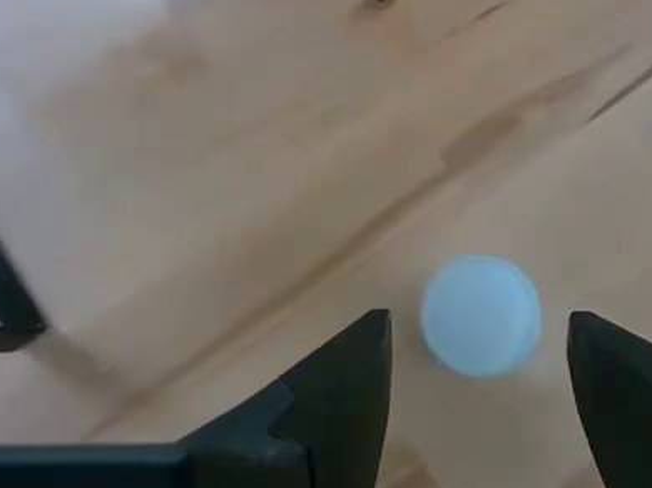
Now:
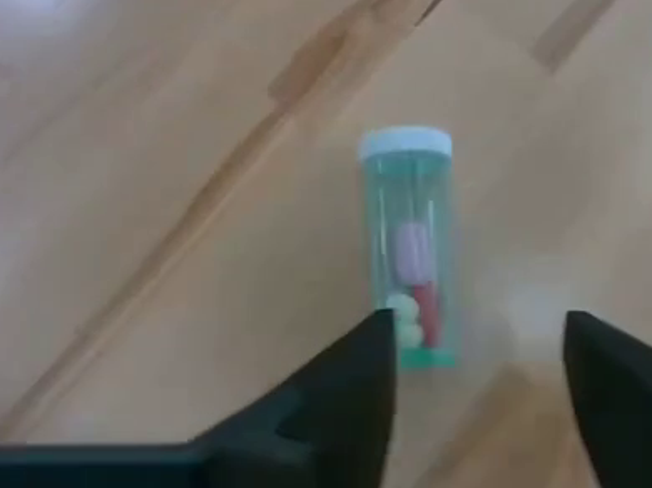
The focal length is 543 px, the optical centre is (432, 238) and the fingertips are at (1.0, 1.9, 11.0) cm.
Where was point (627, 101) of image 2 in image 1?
out of view
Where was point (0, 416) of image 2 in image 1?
[148, 383]
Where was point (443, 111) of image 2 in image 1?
[589, 207]
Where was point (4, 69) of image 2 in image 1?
[212, 80]
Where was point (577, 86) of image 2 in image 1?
out of view
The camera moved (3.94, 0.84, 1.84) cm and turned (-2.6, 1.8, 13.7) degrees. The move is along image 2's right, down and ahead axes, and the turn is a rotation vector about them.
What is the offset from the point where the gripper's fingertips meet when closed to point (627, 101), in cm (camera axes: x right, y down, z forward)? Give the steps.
In image 1: out of view, so can't triangulate
Depth by eye ≈ 16.7 cm
Right of the camera = (x - centre x) × depth / focal length = (627 - 432) × 16.7 / 543 = 6.0 cm
Down from the camera = (y - centre y) × depth / focal length = (101 - 238) × 16.7 / 543 = -4.2 cm
From the fingertips = (right, down, depth) - fingertips = (6.0, -4.2, 16.7) - (1.0, 1.9, 11.0) = (5.0, -6.1, 5.7) cm
Between the fingers? no
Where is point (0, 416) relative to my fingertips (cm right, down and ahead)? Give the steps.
In image 1: (148, 383)
Lens distortion: small
Corrected for the turn = (148, 383) rotated by (2.6, -1.8, -13.7) degrees = (170, 424)
Parallax in x = 170 - 0 = 170 px
Pixels from centre = 170 - 432 = -262 px
Depth = (focal length × move right - pixels from centre × move ahead) / parallax = (543 × 3.94 - (-262) × 1.84) / 170 = (2139.42 - (-482.08)) / 170 = 2621.5 / 170 = 15.4 cm
Right of the camera ≈ -12.4 cm
Down from the camera ≈ 5.1 cm
From the fingertips = (right, down, depth) - fingertips = (-12.4, 5.1, 15.4) - (1.0, 1.9, 11.0) = (-13.4, 3.2, 4.4) cm
Between the fingers? no
